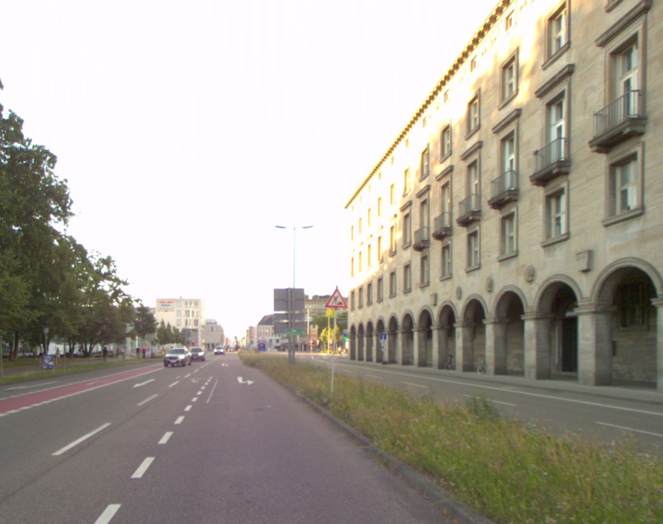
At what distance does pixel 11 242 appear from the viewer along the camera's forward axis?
963 inches

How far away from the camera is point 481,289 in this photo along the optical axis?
99.5ft

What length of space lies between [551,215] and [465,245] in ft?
25.8

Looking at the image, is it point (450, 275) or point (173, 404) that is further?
point (450, 275)

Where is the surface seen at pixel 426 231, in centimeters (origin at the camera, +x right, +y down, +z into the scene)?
(677, -198, 3962)

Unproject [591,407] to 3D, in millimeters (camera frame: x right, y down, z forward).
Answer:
(7600, 4535, 15451)

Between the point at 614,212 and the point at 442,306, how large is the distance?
14929 mm

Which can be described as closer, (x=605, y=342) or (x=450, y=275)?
(x=605, y=342)

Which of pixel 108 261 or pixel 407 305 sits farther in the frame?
pixel 108 261

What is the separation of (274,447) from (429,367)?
102 ft

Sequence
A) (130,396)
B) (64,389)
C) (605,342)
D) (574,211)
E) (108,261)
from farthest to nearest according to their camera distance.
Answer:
(108,261), (574,211), (605,342), (64,389), (130,396)

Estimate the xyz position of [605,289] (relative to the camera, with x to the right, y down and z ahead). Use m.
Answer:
(10.43, 1.38, 21.39)

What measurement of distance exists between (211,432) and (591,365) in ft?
59.7

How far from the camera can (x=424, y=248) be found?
39049 millimetres

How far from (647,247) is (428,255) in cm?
1909

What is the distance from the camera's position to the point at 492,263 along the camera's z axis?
2937cm

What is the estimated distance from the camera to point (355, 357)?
59.5 meters

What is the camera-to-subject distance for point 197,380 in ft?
70.6

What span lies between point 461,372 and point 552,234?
33.9 ft

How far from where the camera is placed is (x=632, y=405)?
16.6m

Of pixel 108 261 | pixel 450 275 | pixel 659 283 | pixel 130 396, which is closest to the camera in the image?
pixel 130 396

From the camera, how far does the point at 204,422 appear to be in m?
9.39

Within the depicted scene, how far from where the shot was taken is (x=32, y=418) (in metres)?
9.70
